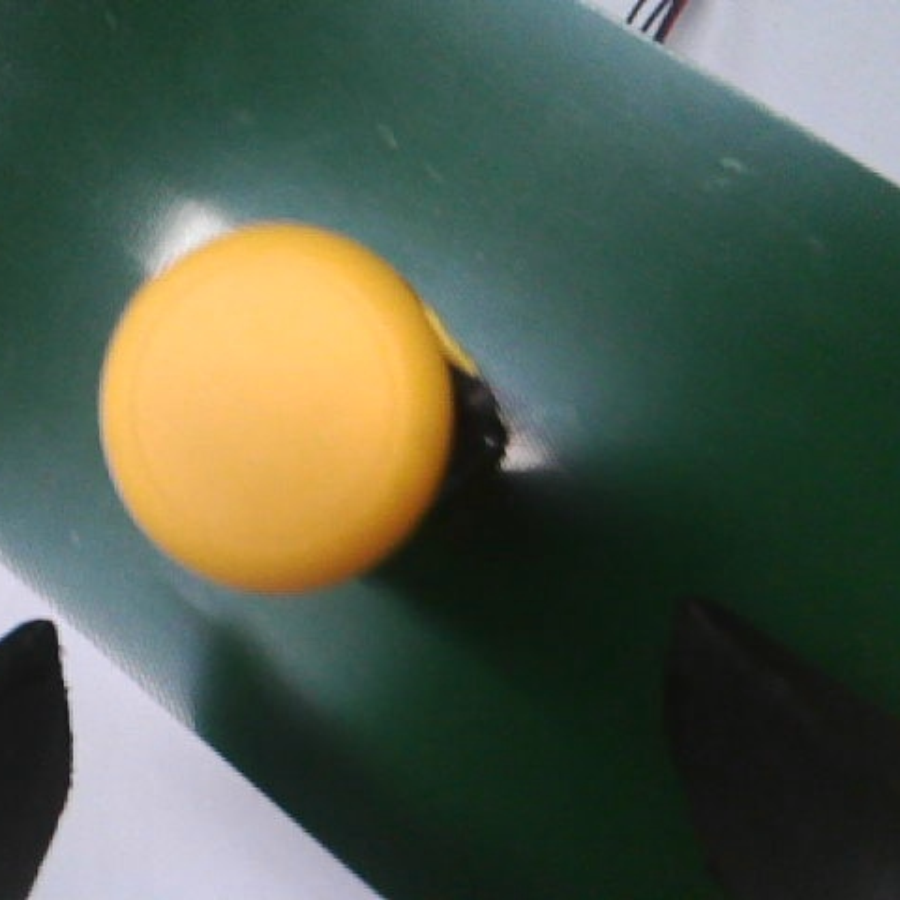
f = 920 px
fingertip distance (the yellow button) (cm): 4.7
